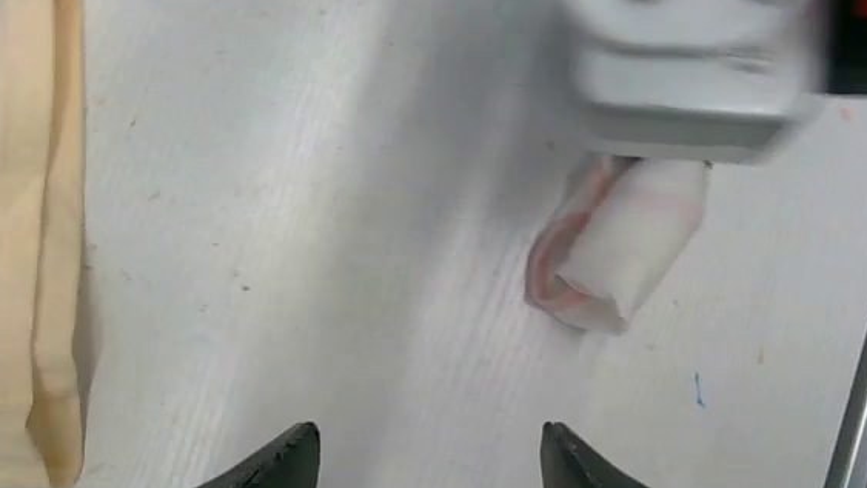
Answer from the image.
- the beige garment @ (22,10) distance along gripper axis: 14.8 centimeters
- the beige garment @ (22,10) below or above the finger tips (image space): above
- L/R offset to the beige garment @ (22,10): left: 14.9 centimeters
